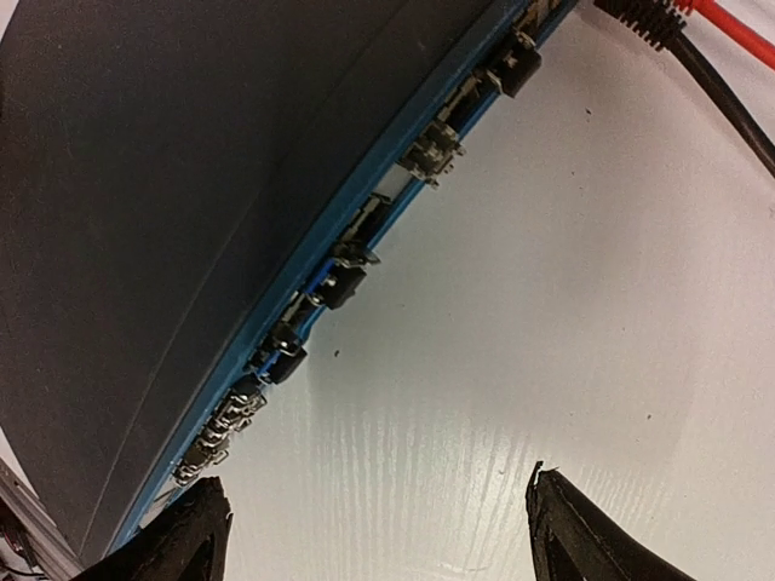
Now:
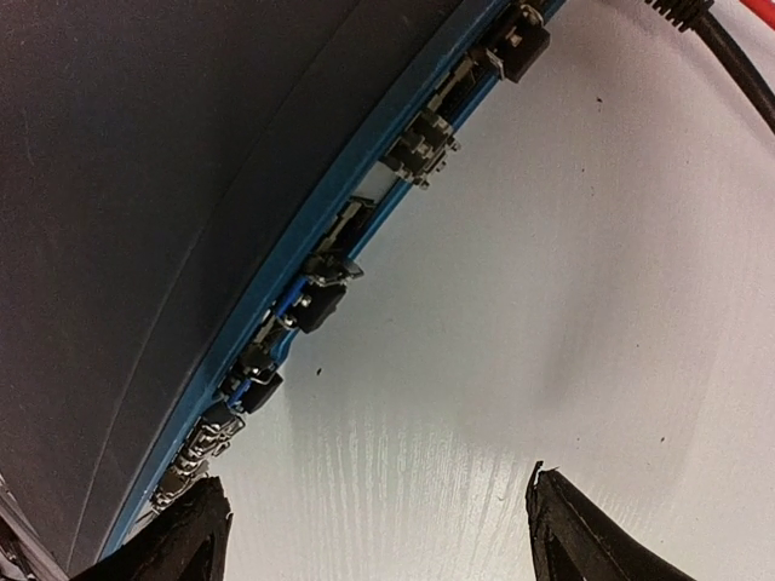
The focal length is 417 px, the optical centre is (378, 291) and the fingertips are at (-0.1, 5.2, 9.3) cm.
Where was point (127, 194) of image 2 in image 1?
[171, 187]
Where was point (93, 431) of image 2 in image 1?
[124, 406]
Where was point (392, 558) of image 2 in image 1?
[400, 533]
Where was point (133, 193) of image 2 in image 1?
[177, 186]
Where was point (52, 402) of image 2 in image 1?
[84, 381]
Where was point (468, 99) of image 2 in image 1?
[472, 111]
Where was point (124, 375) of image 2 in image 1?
[160, 349]
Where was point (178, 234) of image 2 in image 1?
[220, 221]
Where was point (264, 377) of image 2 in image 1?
[292, 349]
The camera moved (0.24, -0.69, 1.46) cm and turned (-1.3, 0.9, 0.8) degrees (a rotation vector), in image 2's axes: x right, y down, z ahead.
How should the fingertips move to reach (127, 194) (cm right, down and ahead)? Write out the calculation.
Match in image 1: (171, 187)
Lens distortion: too large to triangulate
Depth by eye: about 9.0 cm
Right of the camera: about -6.3 cm
Down from the camera: about -2.4 cm
Offset = (right, down, depth) - fingertips = (-6.3, -2.4, 9.0) - (-0.1, 5.2, 9.3) = (-6.2, -7.6, -0.3) cm
Would the fingertips close on that exact spot? no
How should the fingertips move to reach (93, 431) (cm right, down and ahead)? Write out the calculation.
Match in image 1: (124, 406)
Lens distortion: too large to triangulate
Depth by eye: about 11.2 cm
Right of the camera: about -9.6 cm
Down from the camera: about 4.7 cm
Offset = (right, down, depth) - fingertips = (-9.6, 4.7, 11.2) - (-0.1, 5.2, 9.3) = (-9.5, -0.5, 1.9) cm
Would the fingertips close on that exact spot? no
